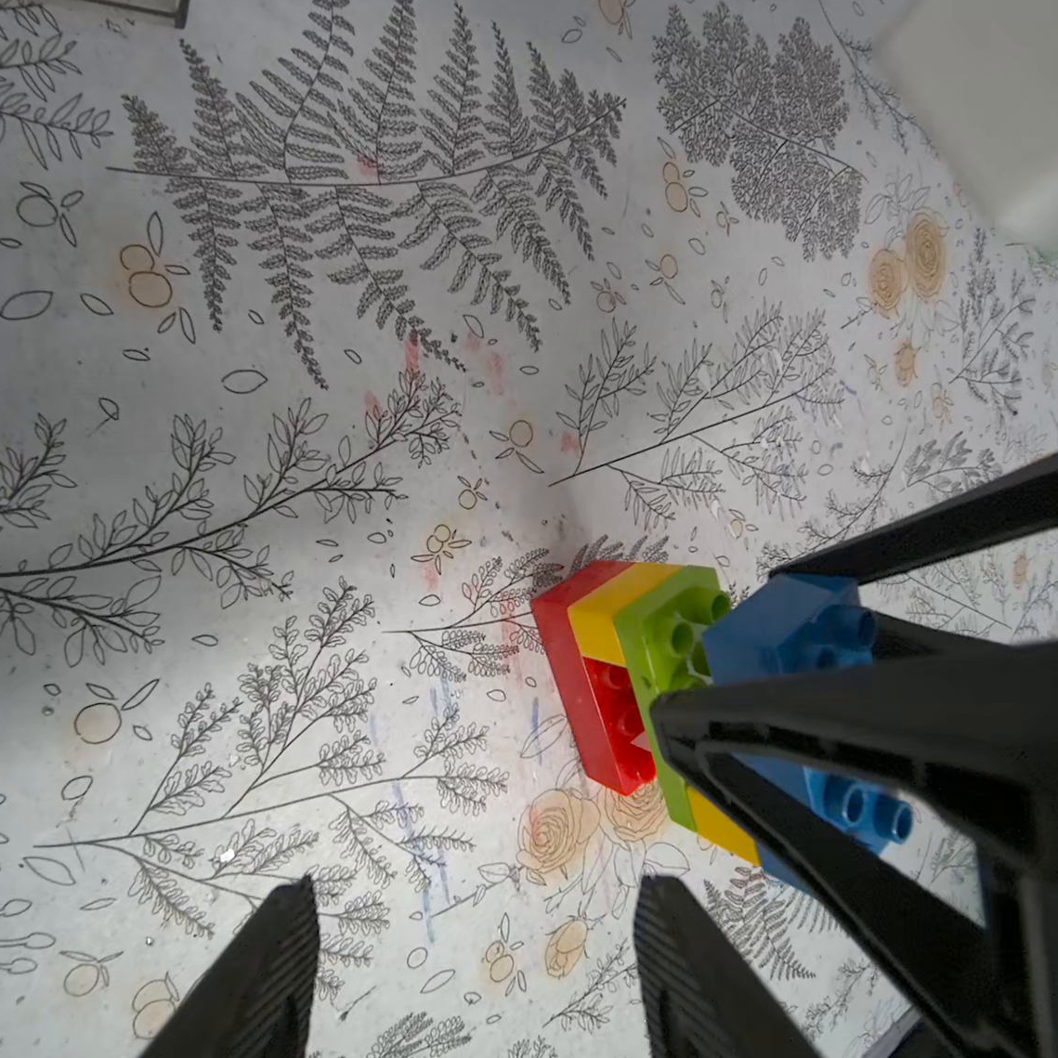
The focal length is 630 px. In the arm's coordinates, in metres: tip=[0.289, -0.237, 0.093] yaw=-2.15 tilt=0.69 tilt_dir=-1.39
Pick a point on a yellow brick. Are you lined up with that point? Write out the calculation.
Yellow brick: pixel (589, 614)
Where the gripper would land, going straight down: (307, 750)
Error right in the picture ≈ 0.074 m
Error up in the picture ≈ 0.032 m
Picture right, in the arm's axes = (cos(yaw), sin(yaw)) = (cos(-2.15), sin(-2.15)) = (-0.547, -0.837)
Picture up, in the arm's axes = (-sin(yaw), cos(yaw)) = (0.837, -0.547)
Move = error right * picture right + error up * picture up = 0.074 * (-0.547, -0.837) + 0.032 * (0.837, -0.547) = (-0.014, -0.079) m
Target = tip + move = (0.289, -0.237) + (-0.014, -0.079) = (0.275, -0.316) m
Distance to move = sqrt((-0.014)^2 + (-0.079)^2) = 0.080 m
Lined up (within 0.02 m)? 0.080 >= 0.02, so no
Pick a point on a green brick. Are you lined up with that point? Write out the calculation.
Green brick: pixel (663, 622)
Where the gripper would land, going straight down: (307, 750)
Error right in the picture ≈ 0.082 m
Error up in the picture ≈ 0.031 m
Picture right, in the arm's axes = (cos(yaw), sin(yaw)) = (cos(-2.15), sin(-2.15)) = (-0.547, -0.837)
Picture up, in the arm's axes = (-sin(yaw), cos(yaw)) = (0.837, -0.547)
Move = error right * picture right + error up * picture up = 0.082 * (-0.547, -0.837) + 0.031 * (0.837, -0.547) = (-0.019, -0.086) m
Target = tip + move = (0.289, -0.237) + (-0.019, -0.086) = (0.270, -0.323) m
Distance to move = sqrt((-0.019)^2 + (-0.086)^2) = 0.088 m
Lined up (within 0.02 m)? 0.088 >= 0.02, so no
